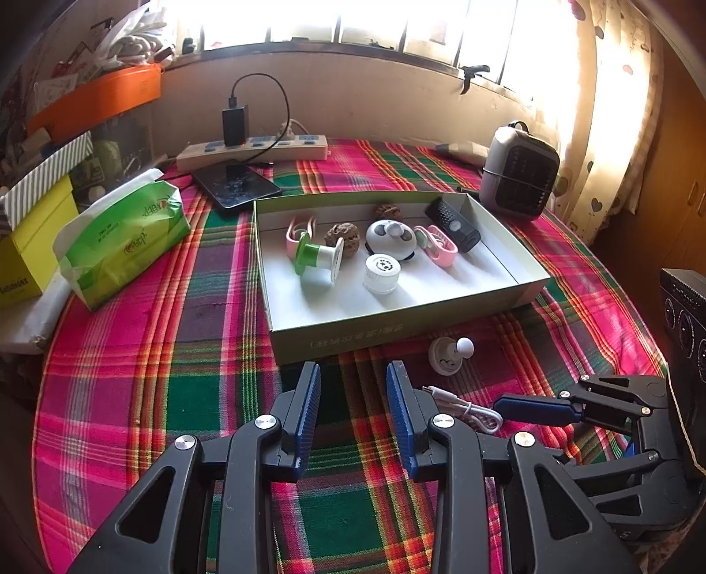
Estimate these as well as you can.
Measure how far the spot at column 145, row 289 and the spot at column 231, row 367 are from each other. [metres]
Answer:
Looks like 0.12m.
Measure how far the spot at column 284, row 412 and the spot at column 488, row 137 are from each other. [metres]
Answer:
Looks like 0.76m.
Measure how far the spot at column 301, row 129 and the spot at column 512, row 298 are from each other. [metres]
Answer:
Looks like 0.48m.
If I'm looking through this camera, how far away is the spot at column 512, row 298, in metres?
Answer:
The camera is 0.20m from the spot at column 512, row 298.
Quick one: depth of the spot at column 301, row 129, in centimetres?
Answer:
It's roughly 45cm from the lens.
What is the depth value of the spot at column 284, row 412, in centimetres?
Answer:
8cm or so.
